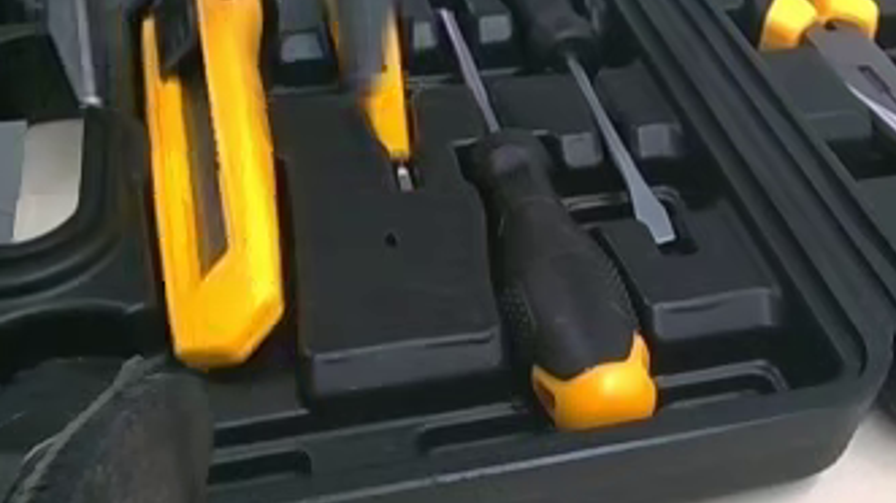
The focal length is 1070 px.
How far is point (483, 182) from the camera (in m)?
0.23
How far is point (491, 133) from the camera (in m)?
0.24
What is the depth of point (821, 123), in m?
0.26
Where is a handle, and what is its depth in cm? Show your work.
Position in the image: (561, 296)
Edge pixels: (502, 302), (608, 260)
Size in the image = sqrt((608 - 502)**2 + (302 - 260)**2) = 114 px
Actual size ~ 2.2 cm
Depth = focal length * actual size / size in the image = 1070 * 2.2 / 114 = 20.6 cm
